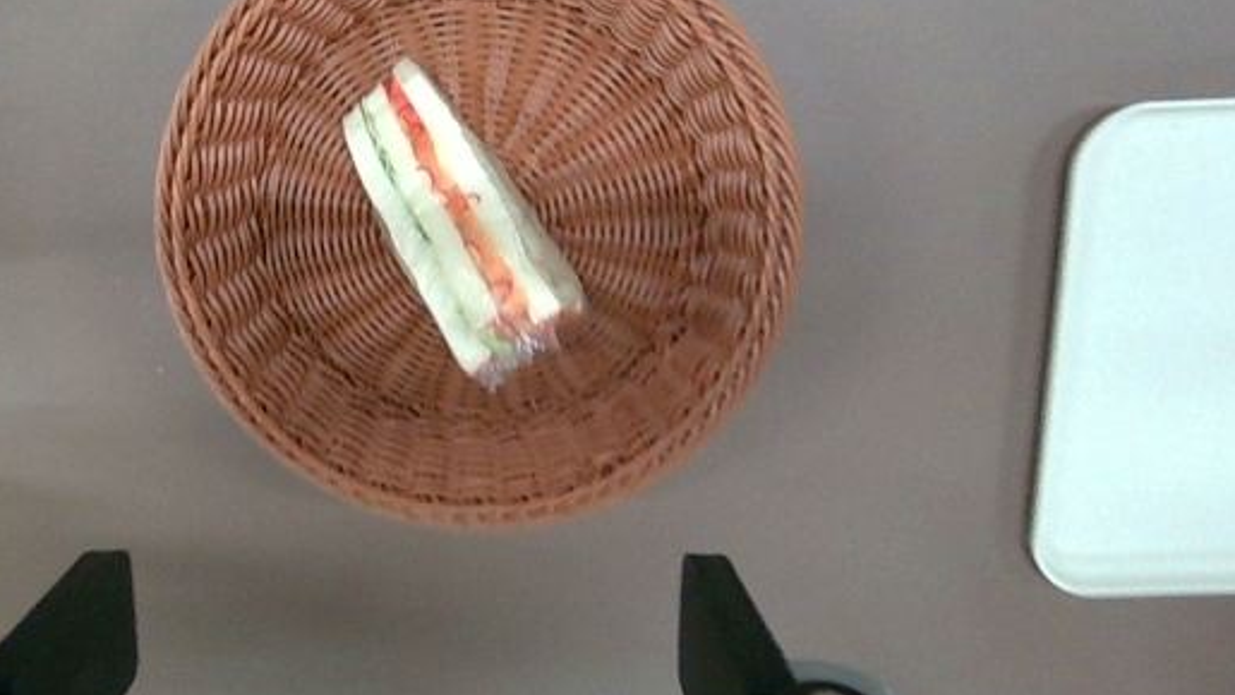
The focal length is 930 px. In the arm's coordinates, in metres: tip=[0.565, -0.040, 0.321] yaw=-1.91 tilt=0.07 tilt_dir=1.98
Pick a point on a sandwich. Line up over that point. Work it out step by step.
Sandwich: at (459, 228)
Where the gripper would land: (475, 292)
Error right in the image ~ -0.008 m
Error up in the image ~ 0.022 m
Image right, in the arm's axes = (cos(yaw), sin(yaw)) = (cos(-1.91), sin(-1.91)) = (-0.333, -0.943)
Image up, in the arm's axes = (-sin(yaw), cos(yaw)) = (0.943, -0.333)
Move = error right * image right + error up * image up = -0.008 * (-0.333, -0.943) + 0.022 * (0.943, -0.333) = (0.023, 0.000) m
Target = tip + move = (0.565, -0.040) + (0.023, 0.000) = (0.588, -0.040) m
Length of the move = sqrt(0.023**2 + 0.000**2) = 0.023 m
Lined up before moving (within 0.02 m)? 0.023 >= 0.02, so no
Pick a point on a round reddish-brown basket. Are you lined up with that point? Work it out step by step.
Round reddish-brown basket: at (670, 41)
Where the gripper would land: (475, 292)
Error right in the image ~ 0.085 m
Error up in the image ~ 0.096 m
Image right, in the arm's axes = (cos(yaw), sin(yaw)) = (cos(-1.91), sin(-1.91)) = (-0.333, -0.943)
Image up, in the arm's axes = (-sin(yaw), cos(yaw)) = (0.943, -0.333)
Move = error right * image right + error up * image up = 0.085 * (-0.333, -0.943) + 0.096 * (0.943, -0.333) = (0.062, -0.112) m
Target = tip + move = (0.565, -0.040) + (0.062, -0.112) = (0.627, -0.152) m
Length of the move = sqrt(0.062**2 + (-0.112)**2) = 0.128 m
Lined up (within 0.02 m)? 0.128 >= 0.02, so no
